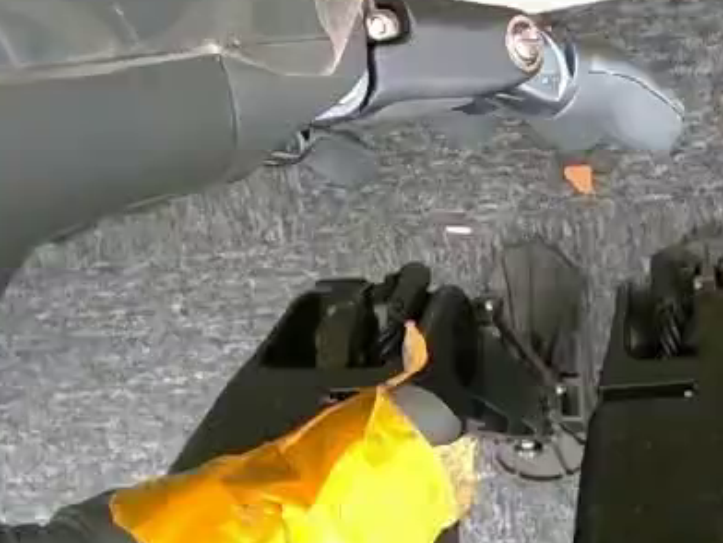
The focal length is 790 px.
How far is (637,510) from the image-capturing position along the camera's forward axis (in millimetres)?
241

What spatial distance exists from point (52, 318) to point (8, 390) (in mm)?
131

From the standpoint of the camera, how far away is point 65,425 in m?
1.063

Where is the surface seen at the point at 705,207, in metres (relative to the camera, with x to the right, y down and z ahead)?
(0.325, -0.062, 0.713)

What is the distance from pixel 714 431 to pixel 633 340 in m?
0.076

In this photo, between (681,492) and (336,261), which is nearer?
(681,492)

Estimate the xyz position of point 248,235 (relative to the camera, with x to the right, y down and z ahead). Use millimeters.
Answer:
(-121, -38, 915)

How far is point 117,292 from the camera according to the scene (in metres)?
0.997

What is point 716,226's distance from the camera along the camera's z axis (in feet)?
2.333

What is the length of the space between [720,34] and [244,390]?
1.873 ft

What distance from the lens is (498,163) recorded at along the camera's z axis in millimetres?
789

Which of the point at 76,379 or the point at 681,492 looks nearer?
the point at 681,492

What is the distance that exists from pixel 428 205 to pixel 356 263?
4.09 inches

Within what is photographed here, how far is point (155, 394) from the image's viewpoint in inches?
39.29

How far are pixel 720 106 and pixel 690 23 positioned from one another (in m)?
0.080

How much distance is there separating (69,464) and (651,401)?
37.38 inches

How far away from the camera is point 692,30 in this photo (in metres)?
0.700

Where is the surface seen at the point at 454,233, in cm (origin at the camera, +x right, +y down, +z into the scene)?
(9.8, -3.9, 81.8)

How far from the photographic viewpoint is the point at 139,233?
0.973 metres

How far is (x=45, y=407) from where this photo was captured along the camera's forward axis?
3.517 ft
